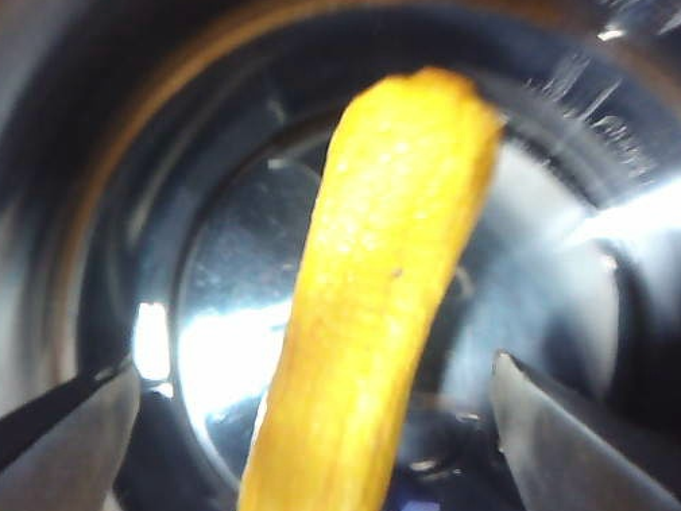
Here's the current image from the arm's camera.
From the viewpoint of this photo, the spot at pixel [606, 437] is 3.8 inches away.
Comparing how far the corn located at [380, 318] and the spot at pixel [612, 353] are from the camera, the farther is the spot at pixel [612, 353].
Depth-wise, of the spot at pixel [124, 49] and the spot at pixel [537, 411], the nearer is the spot at pixel [537, 411].
